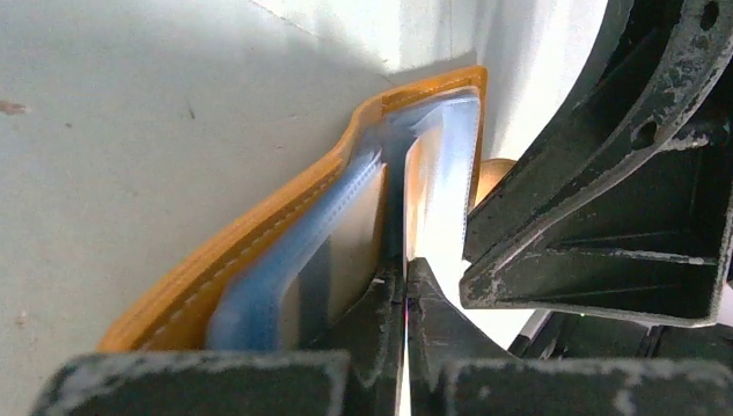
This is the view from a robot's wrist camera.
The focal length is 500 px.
### Which of the two, pixel (60,130) or the card holder at (266,240), is further from the camera?
the card holder at (266,240)

### Please compare pixel (416,358) and pixel (706,85) and say which is nearer to the camera.
pixel (416,358)

### How far off is pixel (244,331) from whoever took this picture? Report lengths in cm.
9.5 cm

### How far back from the lens is pixel (445,198)? Report lengths in cm.
17.9 cm

### Is the distance from the camera to pixel (250,329) smaller than the distance from the camera to pixel (579,0)?
yes

### Estimate the true distance between the card holder at (266,240) and pixel (579,0). Report lengths in cm.
21.3 cm

